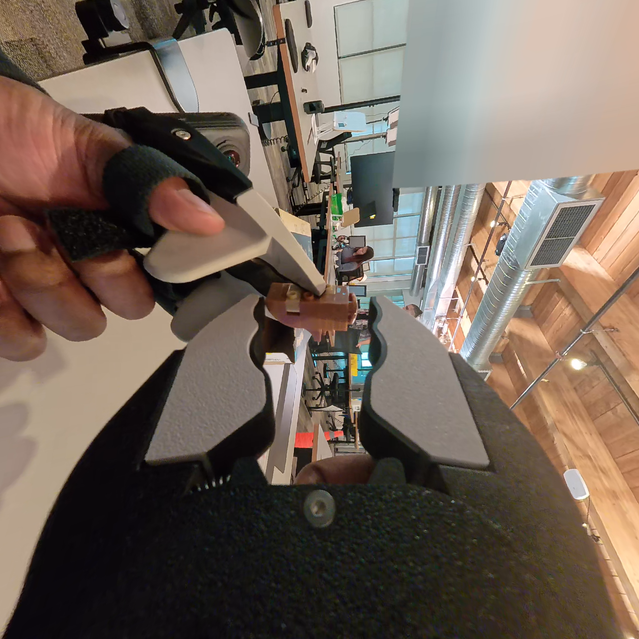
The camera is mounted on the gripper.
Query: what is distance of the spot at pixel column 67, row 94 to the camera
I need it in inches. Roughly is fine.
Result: I'd say 8 inches.
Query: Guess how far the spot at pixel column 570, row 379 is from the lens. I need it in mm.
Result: About 3374 millimeters from the camera.
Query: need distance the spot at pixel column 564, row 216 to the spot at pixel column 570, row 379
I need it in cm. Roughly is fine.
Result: Roughly 217 centimeters in a straight line.
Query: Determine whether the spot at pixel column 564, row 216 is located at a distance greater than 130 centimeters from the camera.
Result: yes
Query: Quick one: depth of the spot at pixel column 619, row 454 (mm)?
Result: Its depth is about 2771 millimeters.
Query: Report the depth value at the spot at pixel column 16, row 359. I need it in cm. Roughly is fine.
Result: Approximately 12 centimeters.
